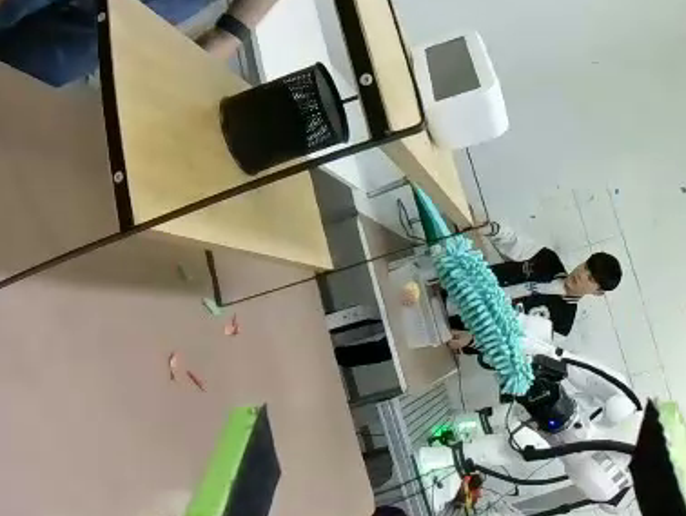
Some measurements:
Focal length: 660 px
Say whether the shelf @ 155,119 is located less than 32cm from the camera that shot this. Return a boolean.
False
